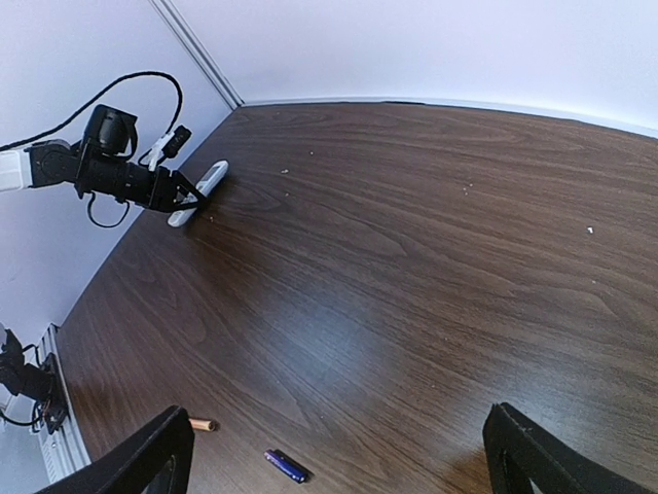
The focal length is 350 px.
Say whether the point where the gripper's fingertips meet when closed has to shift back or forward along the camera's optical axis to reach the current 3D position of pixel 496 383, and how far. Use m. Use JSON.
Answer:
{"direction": "forward", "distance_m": 0.139}

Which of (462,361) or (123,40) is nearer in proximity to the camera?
(462,361)

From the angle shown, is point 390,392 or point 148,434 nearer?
point 148,434

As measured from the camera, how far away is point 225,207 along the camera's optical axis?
535 mm

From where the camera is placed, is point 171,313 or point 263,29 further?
point 263,29

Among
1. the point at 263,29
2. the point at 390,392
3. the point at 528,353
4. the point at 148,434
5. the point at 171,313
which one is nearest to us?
the point at 148,434

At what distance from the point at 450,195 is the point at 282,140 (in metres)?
0.337

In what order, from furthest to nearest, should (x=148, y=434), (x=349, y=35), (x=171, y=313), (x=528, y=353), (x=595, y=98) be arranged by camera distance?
(x=349, y=35) > (x=171, y=313) > (x=595, y=98) > (x=528, y=353) > (x=148, y=434)

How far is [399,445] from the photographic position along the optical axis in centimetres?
23.5

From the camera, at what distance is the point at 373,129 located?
49.0 cm

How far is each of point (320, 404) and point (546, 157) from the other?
0.343 metres

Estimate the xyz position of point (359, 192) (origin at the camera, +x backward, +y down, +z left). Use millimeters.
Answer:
(-419, -63, -31)

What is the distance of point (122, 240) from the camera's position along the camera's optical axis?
0.659 meters

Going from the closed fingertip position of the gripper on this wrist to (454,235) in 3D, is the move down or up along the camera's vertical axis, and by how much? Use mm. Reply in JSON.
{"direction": "up", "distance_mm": 64}

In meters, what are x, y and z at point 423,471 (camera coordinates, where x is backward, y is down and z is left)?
(-0.215, 0.167, -0.066)

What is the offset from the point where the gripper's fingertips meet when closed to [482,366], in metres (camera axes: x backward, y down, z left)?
(-0.152, 0.040, -0.114)

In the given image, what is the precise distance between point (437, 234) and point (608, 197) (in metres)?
0.185

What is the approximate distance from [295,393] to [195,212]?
390 mm

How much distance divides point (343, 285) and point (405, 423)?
150 millimetres

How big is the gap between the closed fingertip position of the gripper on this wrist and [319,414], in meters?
0.207

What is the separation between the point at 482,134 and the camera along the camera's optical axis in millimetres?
390

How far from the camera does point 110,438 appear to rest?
353mm

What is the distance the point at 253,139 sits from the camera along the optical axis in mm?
638

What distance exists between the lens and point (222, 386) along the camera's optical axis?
1.101ft

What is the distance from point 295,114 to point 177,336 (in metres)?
0.443

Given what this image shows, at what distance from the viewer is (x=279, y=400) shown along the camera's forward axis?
30.0 cm

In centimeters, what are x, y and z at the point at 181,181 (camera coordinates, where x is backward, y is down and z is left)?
(-50.9, -10.0, 24.0)
